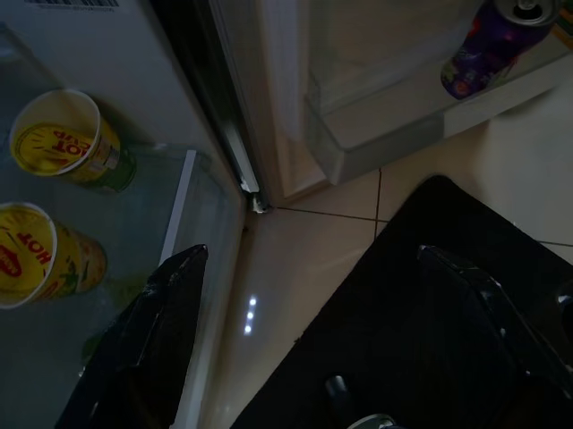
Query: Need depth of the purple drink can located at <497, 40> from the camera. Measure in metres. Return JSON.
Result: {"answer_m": 0.311}
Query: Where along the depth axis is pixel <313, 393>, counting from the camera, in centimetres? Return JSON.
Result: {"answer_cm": 65.0}
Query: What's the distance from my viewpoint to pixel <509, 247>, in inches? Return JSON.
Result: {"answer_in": 27.6}
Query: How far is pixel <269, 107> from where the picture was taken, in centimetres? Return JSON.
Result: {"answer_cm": 35.8}
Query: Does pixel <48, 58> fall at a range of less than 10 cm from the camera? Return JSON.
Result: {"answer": false}
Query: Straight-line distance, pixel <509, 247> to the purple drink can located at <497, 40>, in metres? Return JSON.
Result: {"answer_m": 0.515}
